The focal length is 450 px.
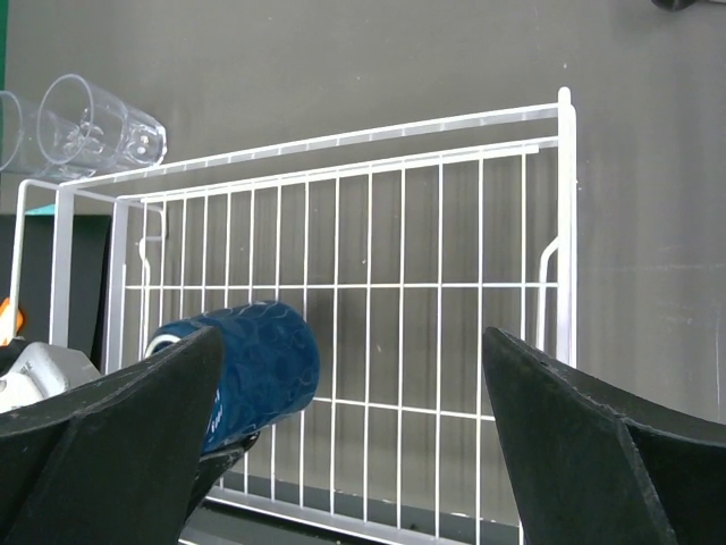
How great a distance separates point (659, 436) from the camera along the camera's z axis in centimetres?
6.5

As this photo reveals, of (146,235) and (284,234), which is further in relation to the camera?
(146,235)

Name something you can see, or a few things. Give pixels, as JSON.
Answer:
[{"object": "wires", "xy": [335, 285]}]

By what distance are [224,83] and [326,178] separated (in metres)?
0.170

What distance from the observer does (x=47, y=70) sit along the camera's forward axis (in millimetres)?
575

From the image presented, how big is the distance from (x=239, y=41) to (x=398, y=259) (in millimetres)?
278

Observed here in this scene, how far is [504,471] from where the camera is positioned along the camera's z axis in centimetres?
31.5

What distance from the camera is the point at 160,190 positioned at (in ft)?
1.561

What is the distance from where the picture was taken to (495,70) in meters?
0.330

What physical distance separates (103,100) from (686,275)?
0.492 m

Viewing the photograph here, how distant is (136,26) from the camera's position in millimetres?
504

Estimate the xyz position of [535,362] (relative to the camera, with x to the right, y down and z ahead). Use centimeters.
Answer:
(4.3, 2.1, 10.9)

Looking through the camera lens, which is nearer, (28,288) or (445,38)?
(445,38)

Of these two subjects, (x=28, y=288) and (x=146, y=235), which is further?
(x=28, y=288)

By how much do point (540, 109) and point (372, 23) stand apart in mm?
221

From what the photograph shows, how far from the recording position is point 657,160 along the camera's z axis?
0.284 metres

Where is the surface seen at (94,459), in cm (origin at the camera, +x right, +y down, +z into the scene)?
(-4.6, 3.2, 7.6)

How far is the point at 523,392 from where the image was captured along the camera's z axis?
11.3 cm
